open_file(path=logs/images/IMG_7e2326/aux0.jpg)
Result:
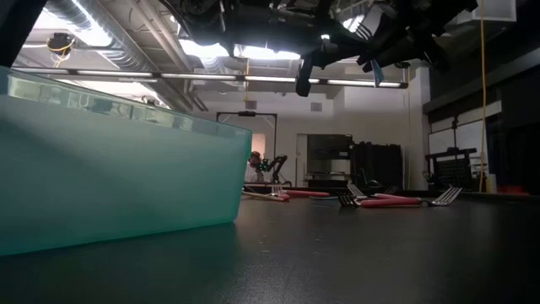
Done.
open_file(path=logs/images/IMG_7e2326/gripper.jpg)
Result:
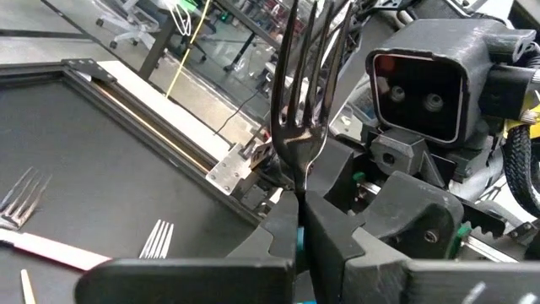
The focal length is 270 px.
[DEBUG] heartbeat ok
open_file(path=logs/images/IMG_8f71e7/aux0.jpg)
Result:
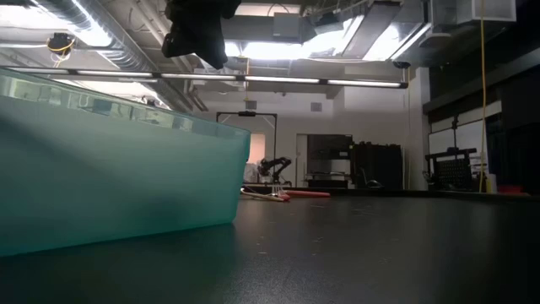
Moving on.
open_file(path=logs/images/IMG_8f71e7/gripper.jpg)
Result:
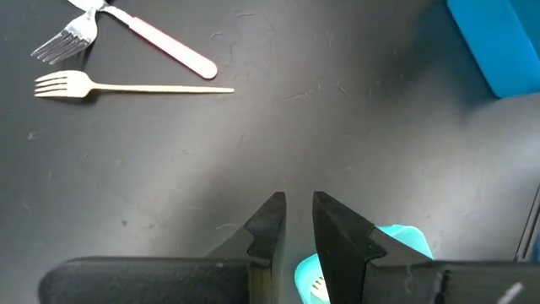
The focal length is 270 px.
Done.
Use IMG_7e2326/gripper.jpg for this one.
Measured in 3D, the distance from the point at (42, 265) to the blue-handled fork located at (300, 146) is 10.6 inches.
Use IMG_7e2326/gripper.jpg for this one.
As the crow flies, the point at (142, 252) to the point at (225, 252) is 4.4 inches.
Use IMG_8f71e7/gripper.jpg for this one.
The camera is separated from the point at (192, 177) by 10.9 inches.
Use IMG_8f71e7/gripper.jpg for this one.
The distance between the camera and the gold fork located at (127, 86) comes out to 10.7 inches.
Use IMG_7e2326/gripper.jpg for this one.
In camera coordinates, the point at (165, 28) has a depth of 73.9 inches.
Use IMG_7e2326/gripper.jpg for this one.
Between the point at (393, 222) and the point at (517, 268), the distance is 3.0 inches.
